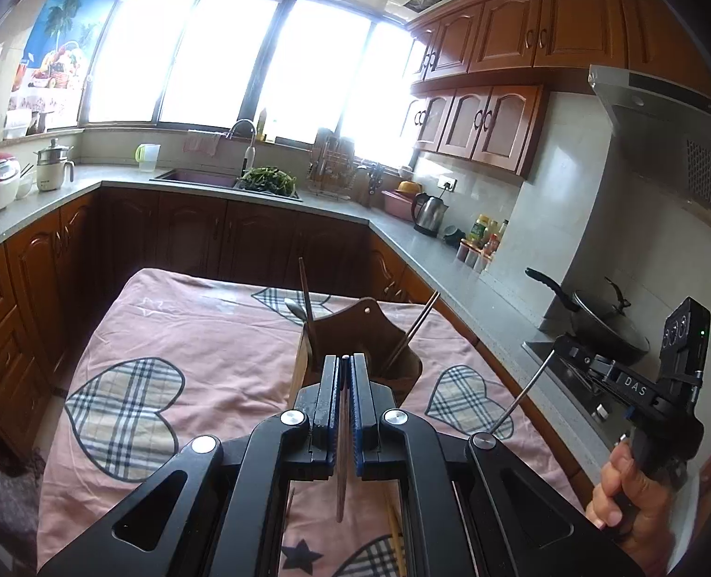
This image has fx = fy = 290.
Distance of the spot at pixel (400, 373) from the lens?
36.5 centimetres
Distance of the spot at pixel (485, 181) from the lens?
141.7 centimetres
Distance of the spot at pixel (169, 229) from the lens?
114.8 centimetres
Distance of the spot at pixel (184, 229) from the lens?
117.7 centimetres
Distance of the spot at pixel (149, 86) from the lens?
122.2 centimetres
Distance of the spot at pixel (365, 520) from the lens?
25.2 centimetres
